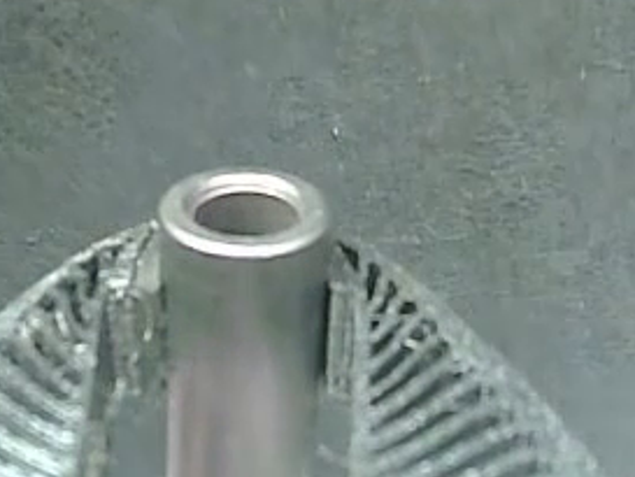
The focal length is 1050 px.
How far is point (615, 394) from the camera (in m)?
0.226
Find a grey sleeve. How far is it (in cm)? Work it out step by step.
Pixel: (240, 350)
Opposite edges: (168, 344), (326, 338)
Apparent size = sqrt((326 - 168)^2 + (344 - 338)^2) = 158 px
Real size ≈ 1.9 cm
Distance from the camera = focal length * real size / apparent size = 1050 * 1.9 / 158 = 12.6 cm
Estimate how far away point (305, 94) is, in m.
0.235
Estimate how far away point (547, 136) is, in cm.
22.6
